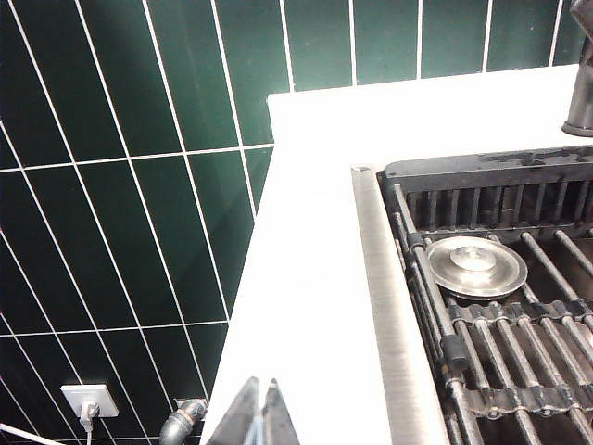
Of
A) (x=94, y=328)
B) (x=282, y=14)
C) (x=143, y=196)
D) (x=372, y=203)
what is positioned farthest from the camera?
(x=94, y=328)

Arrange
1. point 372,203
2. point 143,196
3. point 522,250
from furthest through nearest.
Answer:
point 143,196
point 522,250
point 372,203

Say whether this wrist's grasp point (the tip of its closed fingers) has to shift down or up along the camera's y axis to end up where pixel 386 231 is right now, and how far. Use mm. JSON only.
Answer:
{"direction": "up", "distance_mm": 32}

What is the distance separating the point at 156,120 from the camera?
545mm

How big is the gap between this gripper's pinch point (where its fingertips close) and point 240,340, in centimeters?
15.1

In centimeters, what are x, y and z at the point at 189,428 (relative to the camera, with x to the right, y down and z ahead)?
(-21.9, 39.1, 80.5)

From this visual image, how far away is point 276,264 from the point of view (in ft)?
0.992

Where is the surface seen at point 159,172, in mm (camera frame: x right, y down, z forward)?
(-200, -70, 583)

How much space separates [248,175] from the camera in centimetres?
58.0

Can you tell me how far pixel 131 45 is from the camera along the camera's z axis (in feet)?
1.642

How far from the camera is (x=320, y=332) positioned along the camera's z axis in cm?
24.0

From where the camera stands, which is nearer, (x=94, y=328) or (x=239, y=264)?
(x=239, y=264)

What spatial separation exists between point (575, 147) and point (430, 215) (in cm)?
15.3

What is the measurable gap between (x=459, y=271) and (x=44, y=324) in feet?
2.309

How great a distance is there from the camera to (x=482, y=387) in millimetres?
275

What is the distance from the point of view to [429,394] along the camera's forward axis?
0.651ft

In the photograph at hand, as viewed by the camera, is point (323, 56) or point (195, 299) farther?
point (195, 299)

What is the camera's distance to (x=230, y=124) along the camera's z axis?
0.545m

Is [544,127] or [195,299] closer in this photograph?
[544,127]

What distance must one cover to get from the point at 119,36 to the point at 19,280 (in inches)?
17.28

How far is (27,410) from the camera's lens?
853 mm

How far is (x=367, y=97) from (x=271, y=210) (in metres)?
0.225

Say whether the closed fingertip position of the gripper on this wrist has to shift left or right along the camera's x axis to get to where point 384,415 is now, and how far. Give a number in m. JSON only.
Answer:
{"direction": "right", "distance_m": 0.045}

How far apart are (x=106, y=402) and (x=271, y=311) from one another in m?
0.737

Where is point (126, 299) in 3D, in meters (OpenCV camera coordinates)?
(-0.295, 0.126, 0.699)

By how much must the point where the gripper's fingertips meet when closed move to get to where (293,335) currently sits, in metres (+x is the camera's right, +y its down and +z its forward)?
(0.003, 0.026, 0.145)

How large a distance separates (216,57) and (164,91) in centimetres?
8.0
